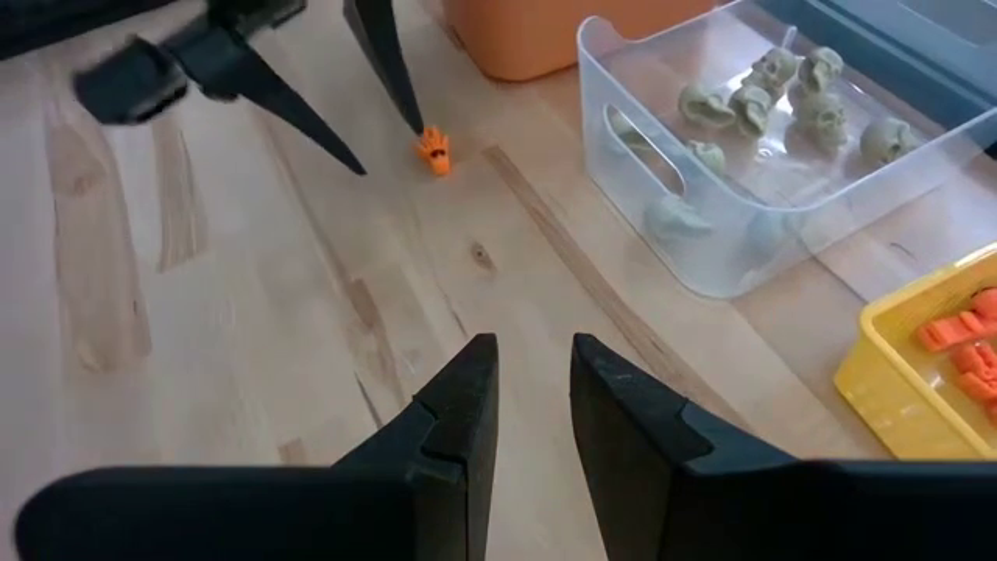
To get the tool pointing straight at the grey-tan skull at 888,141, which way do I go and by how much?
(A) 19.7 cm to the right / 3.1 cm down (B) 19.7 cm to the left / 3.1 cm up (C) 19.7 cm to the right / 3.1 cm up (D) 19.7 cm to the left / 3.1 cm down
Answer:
C
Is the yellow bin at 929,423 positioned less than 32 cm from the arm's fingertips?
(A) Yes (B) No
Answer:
A
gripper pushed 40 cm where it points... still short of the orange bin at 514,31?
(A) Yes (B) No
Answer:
B
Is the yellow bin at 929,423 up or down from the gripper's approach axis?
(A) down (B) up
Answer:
A
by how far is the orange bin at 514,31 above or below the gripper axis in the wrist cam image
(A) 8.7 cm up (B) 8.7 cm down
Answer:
A
